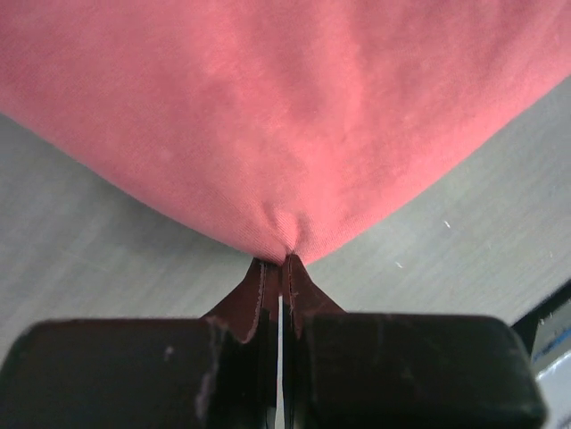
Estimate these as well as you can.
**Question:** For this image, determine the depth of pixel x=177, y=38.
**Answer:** Pixel x=177, y=38 has a depth from the camera of 0.098 m.

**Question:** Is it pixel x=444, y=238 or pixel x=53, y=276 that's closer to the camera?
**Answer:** In this photo, of pixel x=444, y=238 and pixel x=53, y=276, the one closer to the camera is pixel x=53, y=276.

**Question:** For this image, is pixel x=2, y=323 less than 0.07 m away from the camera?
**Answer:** no

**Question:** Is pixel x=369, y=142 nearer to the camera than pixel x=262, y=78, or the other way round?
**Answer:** Checking pixel x=262, y=78 against pixel x=369, y=142, the one with less depth is pixel x=262, y=78.

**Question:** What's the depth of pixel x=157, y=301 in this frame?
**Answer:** The distance from the camera to pixel x=157, y=301 is 0.150 m.

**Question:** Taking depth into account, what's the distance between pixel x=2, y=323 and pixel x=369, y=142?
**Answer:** Pixel x=2, y=323 and pixel x=369, y=142 are 0.156 m apart.

